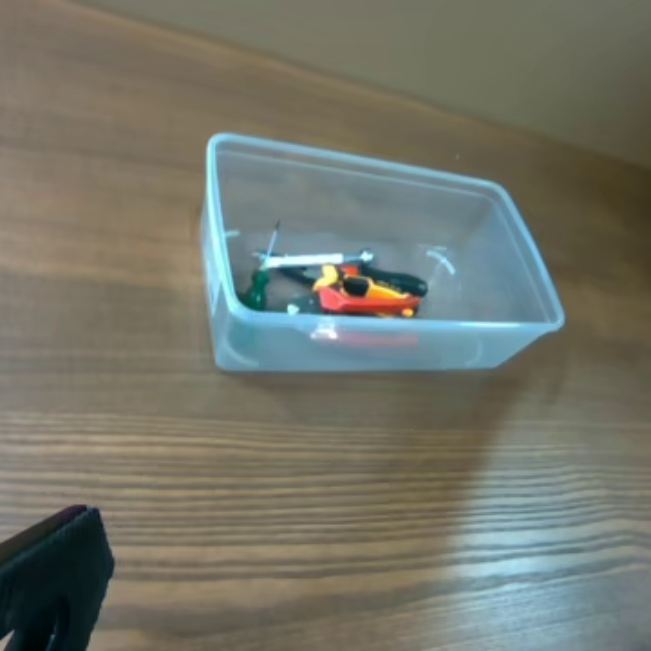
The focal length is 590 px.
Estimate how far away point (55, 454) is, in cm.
38.3
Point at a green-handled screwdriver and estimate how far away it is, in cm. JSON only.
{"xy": [257, 286], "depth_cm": 51.6}
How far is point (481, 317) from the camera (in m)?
0.632
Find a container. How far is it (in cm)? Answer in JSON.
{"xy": [434, 219], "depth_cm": 62.6}
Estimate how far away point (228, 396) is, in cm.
45.9
